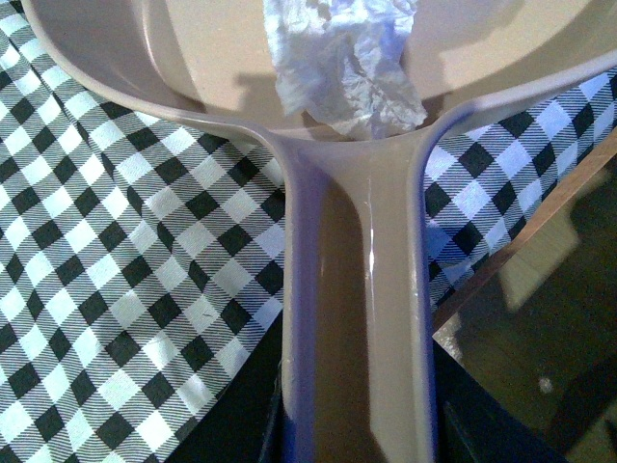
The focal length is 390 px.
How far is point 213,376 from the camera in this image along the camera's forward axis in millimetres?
140

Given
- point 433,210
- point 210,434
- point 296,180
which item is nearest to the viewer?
point 210,434

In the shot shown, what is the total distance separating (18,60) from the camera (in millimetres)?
188

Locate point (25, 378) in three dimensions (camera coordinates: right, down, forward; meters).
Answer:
(-0.113, 0.057, 0.153)

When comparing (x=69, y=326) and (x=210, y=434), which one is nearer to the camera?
(x=210, y=434)

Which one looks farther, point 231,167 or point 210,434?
point 231,167

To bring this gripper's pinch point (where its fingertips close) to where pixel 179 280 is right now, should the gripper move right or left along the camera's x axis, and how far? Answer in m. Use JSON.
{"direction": "left", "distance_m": 0.059}

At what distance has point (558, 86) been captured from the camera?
0.084 m

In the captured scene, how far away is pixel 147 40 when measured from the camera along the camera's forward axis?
17.1 centimetres

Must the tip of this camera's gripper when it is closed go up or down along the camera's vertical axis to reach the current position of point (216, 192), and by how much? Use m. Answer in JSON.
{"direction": "up", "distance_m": 0.039}

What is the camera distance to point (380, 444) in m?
0.075

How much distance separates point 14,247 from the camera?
166 mm

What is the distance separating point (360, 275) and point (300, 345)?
0.073 feet

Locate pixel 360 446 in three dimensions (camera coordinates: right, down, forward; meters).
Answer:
(0.010, 0.042, 0.076)

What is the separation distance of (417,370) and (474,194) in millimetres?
93

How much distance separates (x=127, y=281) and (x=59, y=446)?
66 millimetres

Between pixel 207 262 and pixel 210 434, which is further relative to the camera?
pixel 207 262

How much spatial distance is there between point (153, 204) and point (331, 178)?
3.51 inches

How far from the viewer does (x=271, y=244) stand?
0.472 ft

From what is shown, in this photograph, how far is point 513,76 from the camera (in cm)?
14.3

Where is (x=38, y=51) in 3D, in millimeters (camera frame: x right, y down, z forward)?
(-126, -87, 178)

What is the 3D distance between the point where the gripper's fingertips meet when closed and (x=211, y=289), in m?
0.062

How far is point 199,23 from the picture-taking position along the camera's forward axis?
0.173m

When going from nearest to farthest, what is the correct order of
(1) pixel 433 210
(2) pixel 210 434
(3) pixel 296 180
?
(2) pixel 210 434, (3) pixel 296 180, (1) pixel 433 210

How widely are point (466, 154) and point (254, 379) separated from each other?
0.373 ft

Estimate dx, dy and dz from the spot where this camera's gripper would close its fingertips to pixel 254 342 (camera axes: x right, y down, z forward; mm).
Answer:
(-28, 17, 37)

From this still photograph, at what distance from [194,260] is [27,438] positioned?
0.313 feet
